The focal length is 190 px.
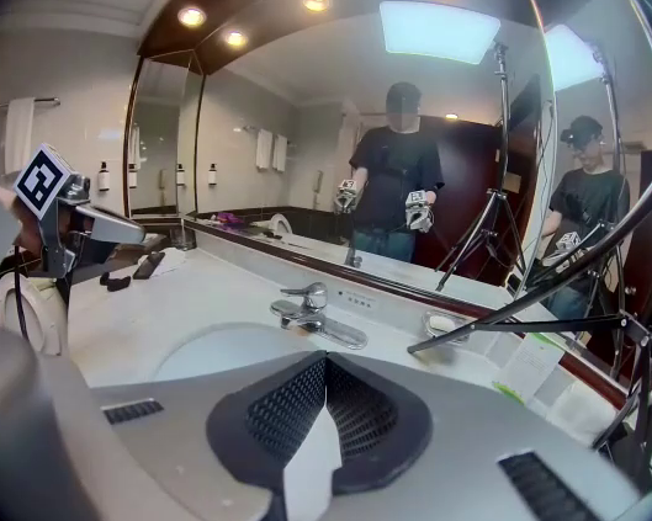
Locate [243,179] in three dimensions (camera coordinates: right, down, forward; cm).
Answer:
(-74.4, -72.9, 151.4)

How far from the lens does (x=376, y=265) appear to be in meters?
0.894

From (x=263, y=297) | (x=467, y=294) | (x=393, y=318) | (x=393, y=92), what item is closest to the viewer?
(x=393, y=318)

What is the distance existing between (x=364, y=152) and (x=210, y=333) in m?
1.111

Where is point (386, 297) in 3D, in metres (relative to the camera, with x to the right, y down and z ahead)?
(0.148, 0.091, 0.441)

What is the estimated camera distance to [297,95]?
160.0cm

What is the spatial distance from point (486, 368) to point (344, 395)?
0.463 m

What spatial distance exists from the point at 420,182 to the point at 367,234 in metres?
0.420

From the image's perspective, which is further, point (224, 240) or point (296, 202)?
point (296, 202)

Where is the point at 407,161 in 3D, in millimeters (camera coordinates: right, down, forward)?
(436, -529, 879)

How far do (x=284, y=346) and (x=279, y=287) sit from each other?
0.794ft

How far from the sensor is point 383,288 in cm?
43.4

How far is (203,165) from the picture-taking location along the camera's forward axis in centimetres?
118.4

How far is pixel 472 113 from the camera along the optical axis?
106.3 cm

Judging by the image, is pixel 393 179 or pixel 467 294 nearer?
pixel 467 294

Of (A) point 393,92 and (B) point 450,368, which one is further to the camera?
(A) point 393,92

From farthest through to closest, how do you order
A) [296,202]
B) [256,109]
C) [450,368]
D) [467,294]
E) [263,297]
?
[296,202]
[256,109]
[467,294]
[263,297]
[450,368]

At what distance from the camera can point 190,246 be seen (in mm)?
831

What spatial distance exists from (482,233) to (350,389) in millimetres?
648

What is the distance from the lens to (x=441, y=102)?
3.739ft

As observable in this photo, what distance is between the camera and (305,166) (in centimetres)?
191.7

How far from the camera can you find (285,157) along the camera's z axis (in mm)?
1771

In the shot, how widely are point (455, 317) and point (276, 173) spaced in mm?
1963
